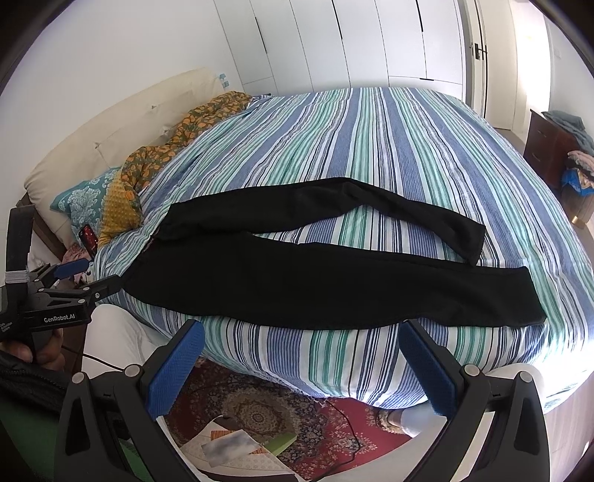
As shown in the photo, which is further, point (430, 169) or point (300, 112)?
point (300, 112)

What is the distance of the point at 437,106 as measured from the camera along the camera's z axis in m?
0.886

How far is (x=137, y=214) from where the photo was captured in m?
0.682

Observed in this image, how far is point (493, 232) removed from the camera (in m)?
0.362

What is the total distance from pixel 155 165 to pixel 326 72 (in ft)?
6.320

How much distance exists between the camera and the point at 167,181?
82.1cm

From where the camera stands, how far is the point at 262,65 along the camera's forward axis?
1.805m

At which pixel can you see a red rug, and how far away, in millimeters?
[260, 412], 661 millimeters

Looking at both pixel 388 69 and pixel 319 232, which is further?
pixel 388 69

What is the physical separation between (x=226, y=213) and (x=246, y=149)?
44.2 cm

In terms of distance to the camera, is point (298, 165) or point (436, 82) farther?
point (436, 82)

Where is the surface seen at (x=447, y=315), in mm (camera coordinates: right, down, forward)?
(209, 86, 274)

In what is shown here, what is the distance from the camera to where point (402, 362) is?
0.273 m

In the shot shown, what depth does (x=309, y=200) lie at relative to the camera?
1.747ft

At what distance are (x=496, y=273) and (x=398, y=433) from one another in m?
0.580

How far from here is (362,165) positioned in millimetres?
600

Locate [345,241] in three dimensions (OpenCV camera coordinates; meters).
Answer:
(0.086, -0.028, 0.447)

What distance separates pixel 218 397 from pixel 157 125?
1455 mm
